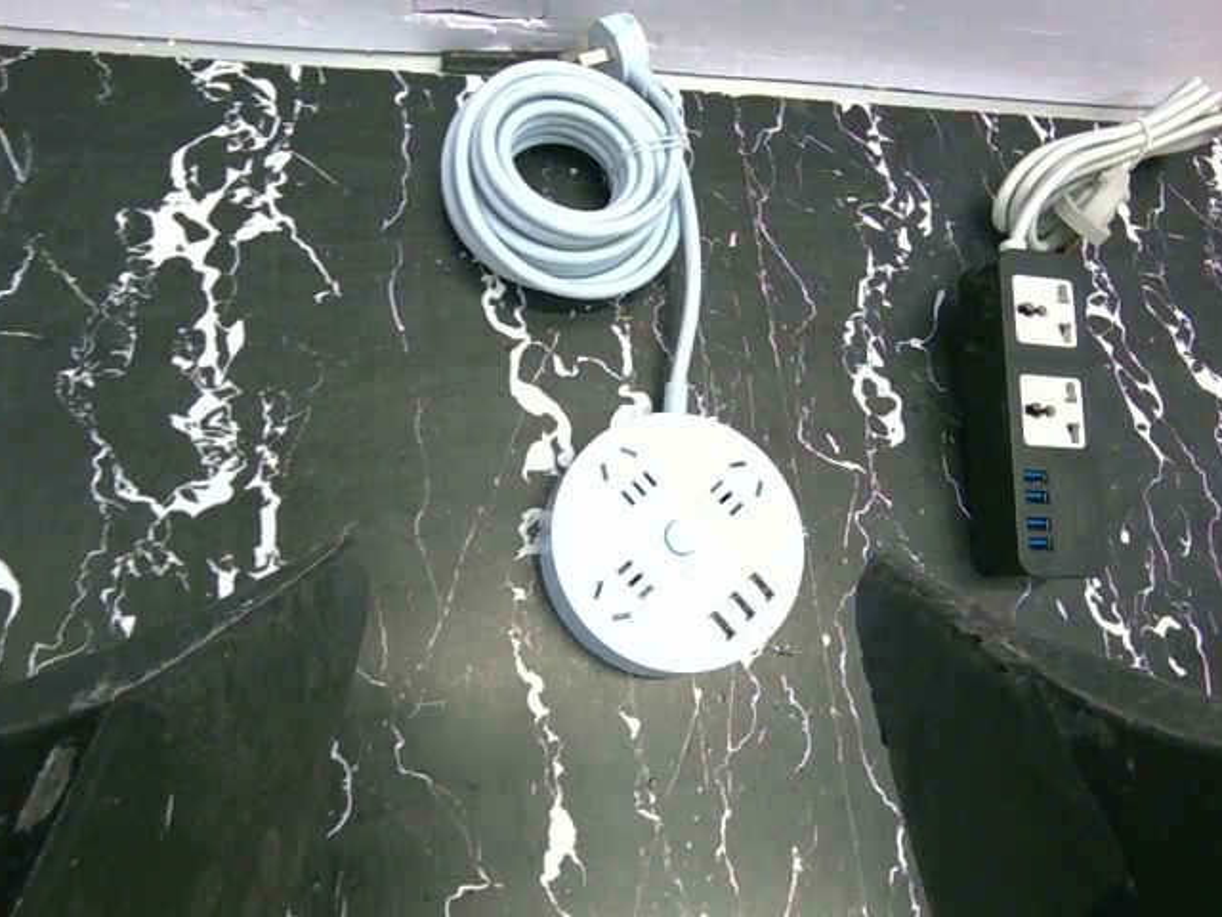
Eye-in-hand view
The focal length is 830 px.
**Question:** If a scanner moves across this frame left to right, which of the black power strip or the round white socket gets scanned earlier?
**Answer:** the round white socket

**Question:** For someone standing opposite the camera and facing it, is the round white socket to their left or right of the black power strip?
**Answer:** right

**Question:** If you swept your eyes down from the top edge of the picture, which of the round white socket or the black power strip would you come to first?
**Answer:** the black power strip

